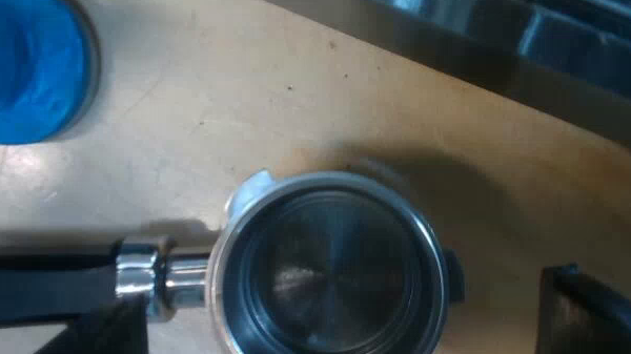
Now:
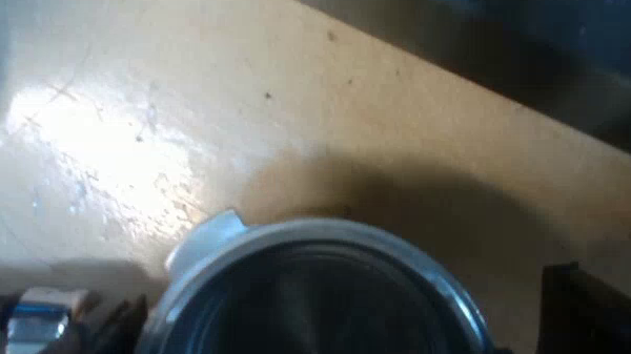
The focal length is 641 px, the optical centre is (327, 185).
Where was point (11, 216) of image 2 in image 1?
[112, 183]
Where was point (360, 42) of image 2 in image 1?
[352, 48]
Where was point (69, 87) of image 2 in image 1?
[154, 89]
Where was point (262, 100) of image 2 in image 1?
[285, 91]
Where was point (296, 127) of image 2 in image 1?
[310, 110]
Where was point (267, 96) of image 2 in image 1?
[289, 88]
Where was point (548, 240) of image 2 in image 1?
[496, 184]
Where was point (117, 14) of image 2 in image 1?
[185, 38]
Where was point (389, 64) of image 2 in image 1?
[374, 62]
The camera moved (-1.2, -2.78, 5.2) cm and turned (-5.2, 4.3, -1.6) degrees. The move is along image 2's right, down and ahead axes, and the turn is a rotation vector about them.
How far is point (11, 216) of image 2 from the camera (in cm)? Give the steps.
In image 1: (112, 183)
Lens distortion: small
Corrected for the turn = (112, 183) rotated by (5.2, -4.3, 1.6) degrees = (57, 117)
Disparity in y = 117 - 216 = -99 px
Pixels from centre = 117 - 185 = -68 px
Depth = (focal length * move down - pixels from centre * move ahead) / disparity = (641 * (-2.78) - (-68) * 5.2) / (-99) = (-1781.98 - (-353.6)) / (-99) = -1428.38 / (-99) = 14.4 cm
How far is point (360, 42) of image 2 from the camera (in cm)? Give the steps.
In image 1: (352, 48)
Lens distortion: small
Corrected for the turn = (352, 48) rotated by (5.2, -4.3, 1.6) degrees = (309, -14)
Disparity in y = -14 - 42 = -56 px
Pixels from centre = -14 - 185 = -199 px
Depth = (focal length * move down - pixels from centre * move ahead) / disparity = (641 * (-2.78) - (-199) * 5.2) / (-56) = (-1781.98 - (-1034.8)) / (-56) = -747.18 / (-56) = 13.3 cm
